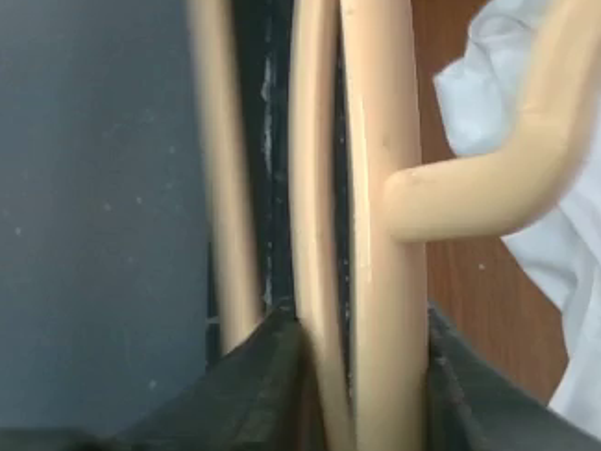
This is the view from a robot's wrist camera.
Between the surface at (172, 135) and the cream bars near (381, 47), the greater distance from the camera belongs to the surface at (172, 135).
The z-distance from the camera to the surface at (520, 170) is 0.084 m.
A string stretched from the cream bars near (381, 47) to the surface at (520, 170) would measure 0.029 m.
